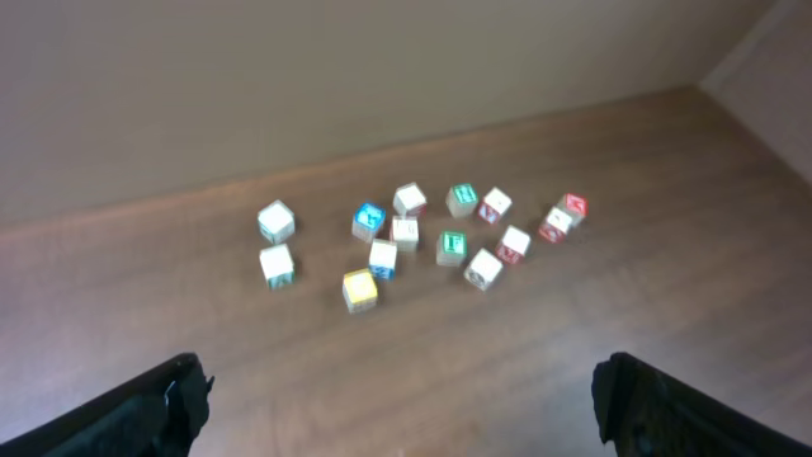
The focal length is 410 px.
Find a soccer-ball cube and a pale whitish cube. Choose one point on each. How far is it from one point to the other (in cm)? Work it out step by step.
Soccer-ball cube: pixel (277, 224), depth ~ 47.3 cm
Pale whitish cube: pixel (484, 268), depth ~ 48.1 cm
Gap across the image ~ 24.4 cm
Depth gap = 48.1 - 47.3 = 0.8 cm
Total distance = sqrt(gap across the image**2 + depth gap**2) = sqrt(24.4**2 + 0.8**2) = 24.4 cm
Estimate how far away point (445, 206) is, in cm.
56.2
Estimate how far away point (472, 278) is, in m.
0.495
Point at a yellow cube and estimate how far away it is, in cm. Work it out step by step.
Pixel: (359, 283)
Edge pixels: (354, 271), (365, 309)
Apparent size = sqrt((365 - 354)**2 + (309 - 271)**2) = 40 px
Actual size ~ 4.3 cm
Distance from the camera = focal length * actual size / apparent size = 410 * 4.3 / 40 = 44.1 cm
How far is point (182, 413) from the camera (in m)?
0.086
